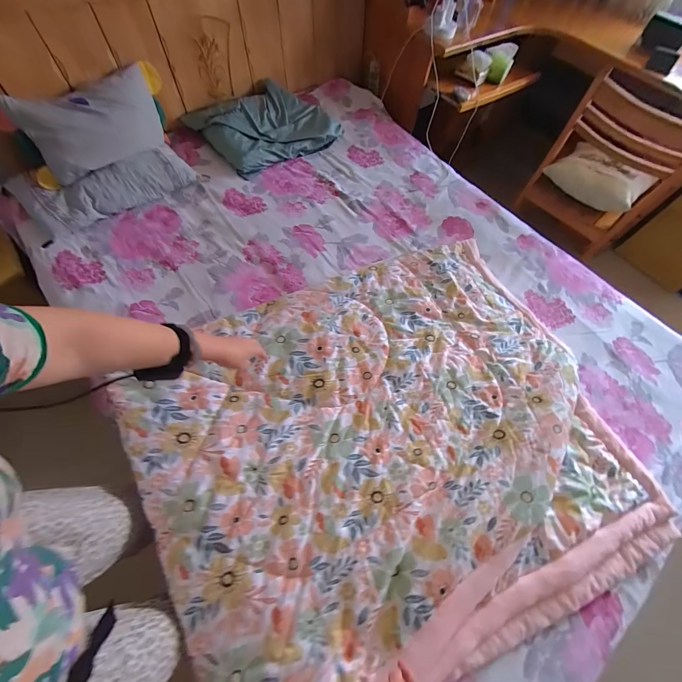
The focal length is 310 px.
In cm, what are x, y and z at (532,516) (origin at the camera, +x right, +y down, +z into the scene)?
(39.6, 36.2, 64.1)

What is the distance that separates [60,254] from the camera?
0.915 meters

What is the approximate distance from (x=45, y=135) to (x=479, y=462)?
1.471 metres

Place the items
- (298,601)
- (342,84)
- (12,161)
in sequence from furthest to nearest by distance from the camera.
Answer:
1. (342,84)
2. (12,161)
3. (298,601)

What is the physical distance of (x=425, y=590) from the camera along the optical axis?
59.1cm

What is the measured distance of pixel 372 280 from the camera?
0.903 metres

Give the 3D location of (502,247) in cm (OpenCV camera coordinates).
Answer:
(56.9, -33.1, 109.7)

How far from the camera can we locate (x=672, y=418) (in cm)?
85.8

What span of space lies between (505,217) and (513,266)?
241 millimetres

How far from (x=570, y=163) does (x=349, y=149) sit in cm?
94.3

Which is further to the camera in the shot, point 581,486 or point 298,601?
point 581,486

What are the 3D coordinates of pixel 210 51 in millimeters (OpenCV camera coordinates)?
(-435, -963, 1033)

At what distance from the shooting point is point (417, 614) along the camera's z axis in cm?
57.9

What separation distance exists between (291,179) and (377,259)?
18.64 inches

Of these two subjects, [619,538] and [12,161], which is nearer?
[619,538]

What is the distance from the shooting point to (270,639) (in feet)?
1.828

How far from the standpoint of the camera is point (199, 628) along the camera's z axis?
1.868ft

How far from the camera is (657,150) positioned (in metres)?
1.094

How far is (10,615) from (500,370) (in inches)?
35.22

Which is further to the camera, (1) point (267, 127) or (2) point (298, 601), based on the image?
(1) point (267, 127)

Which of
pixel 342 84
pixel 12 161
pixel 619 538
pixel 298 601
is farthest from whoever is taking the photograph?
pixel 342 84

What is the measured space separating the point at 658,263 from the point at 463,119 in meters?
1.329

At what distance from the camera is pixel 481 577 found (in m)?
0.623
